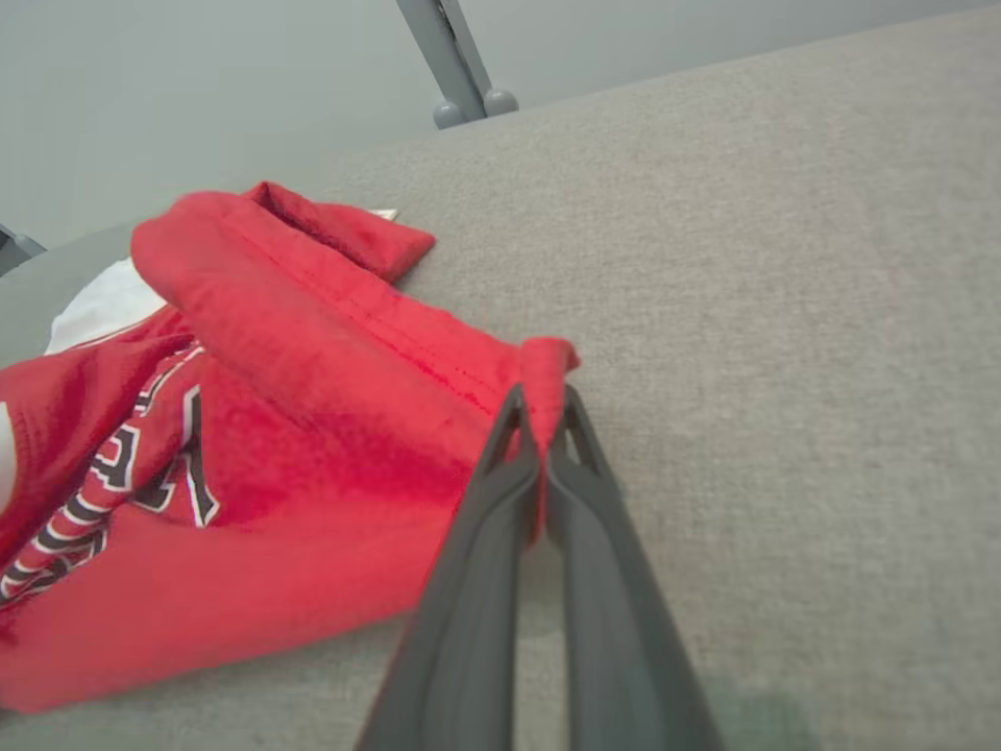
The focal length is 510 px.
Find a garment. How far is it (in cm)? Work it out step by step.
Pixel: (184, 512)
Edge pixels: (34, 710), (404, 227)
Size in the image = √((404 - 34)² + (710 - 227)²) = 608 px
Actual size ≈ 23.5 cm
Distance from the camera = focal length · actual size / size in the image = 510 · 23.5 / 608 = 19.7 cm
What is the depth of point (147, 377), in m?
0.239
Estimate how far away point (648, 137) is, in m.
0.259
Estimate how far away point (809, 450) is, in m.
0.145
